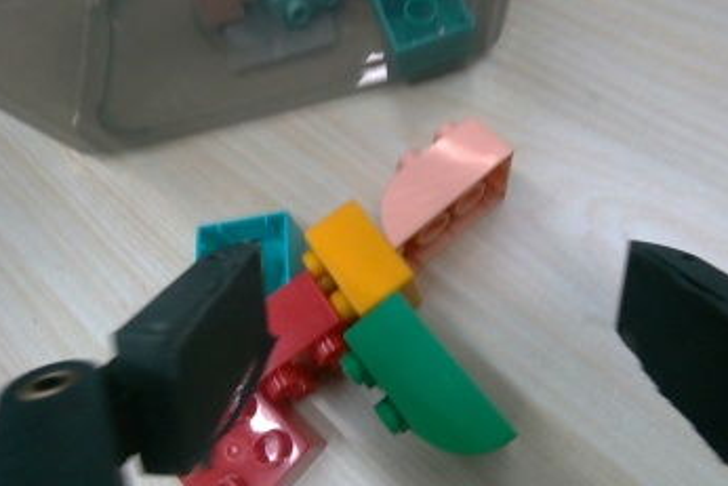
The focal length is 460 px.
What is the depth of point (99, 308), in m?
0.17
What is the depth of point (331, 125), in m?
0.19
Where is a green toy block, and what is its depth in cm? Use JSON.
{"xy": [436, 405], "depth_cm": 11.5}
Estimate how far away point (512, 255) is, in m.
0.16
